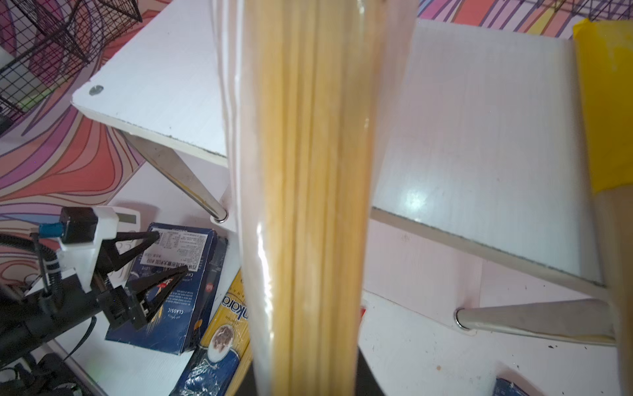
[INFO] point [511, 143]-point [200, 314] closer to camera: Point [511, 143]
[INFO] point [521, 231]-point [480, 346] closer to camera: Point [521, 231]
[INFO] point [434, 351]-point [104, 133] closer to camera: Point [434, 351]
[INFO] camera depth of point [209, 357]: 39 centimeters
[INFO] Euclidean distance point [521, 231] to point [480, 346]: 42 centimeters
